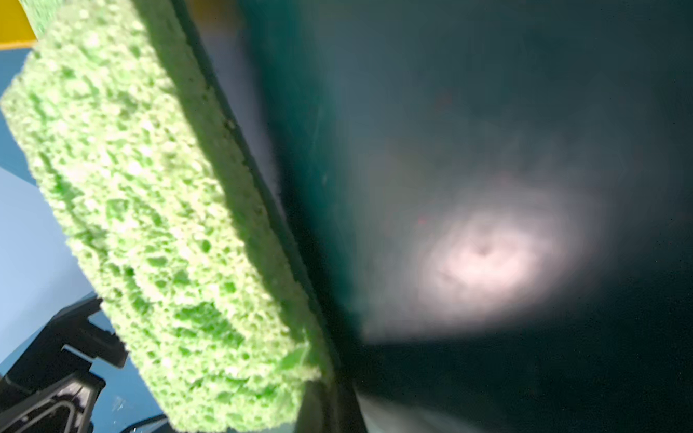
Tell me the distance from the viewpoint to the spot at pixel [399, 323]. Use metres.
~0.077 metres
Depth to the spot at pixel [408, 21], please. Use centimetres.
~5.1 centimetres
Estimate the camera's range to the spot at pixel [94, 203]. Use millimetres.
~90 millimetres
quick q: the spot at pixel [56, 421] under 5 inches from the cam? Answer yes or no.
no
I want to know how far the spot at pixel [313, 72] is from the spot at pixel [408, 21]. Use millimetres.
~25 millimetres
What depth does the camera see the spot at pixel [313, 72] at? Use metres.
~0.070 metres
